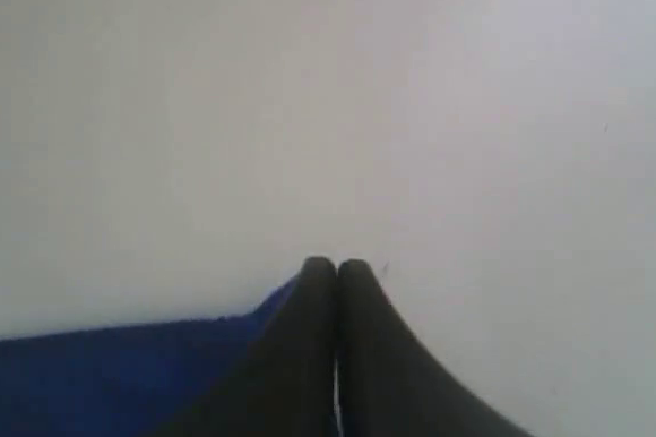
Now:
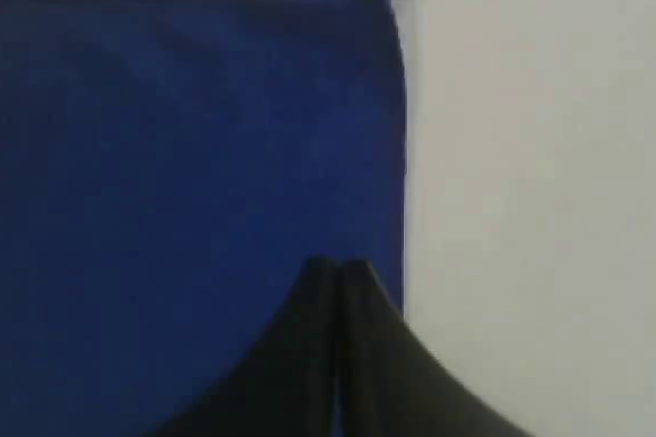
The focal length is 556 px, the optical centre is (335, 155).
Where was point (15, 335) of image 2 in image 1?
out of view
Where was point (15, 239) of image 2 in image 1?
out of view
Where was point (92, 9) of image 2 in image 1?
[23, 358]
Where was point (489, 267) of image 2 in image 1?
out of view
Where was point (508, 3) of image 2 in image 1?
[435, 336]
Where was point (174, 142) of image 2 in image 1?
out of view
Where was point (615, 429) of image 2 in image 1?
out of view
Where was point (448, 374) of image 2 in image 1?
on the gripper
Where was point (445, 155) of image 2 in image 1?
out of view
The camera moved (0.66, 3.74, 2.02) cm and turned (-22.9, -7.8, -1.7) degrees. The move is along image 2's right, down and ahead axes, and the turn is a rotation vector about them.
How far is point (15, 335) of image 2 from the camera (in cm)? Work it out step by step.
Same point in image 1: out of view, so can't triangulate
Depth by eye ≈ 21.5 cm
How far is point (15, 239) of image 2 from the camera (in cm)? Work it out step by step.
Same point in image 1: out of view, so can't triangulate
Depth by eye ≈ 21.4 cm
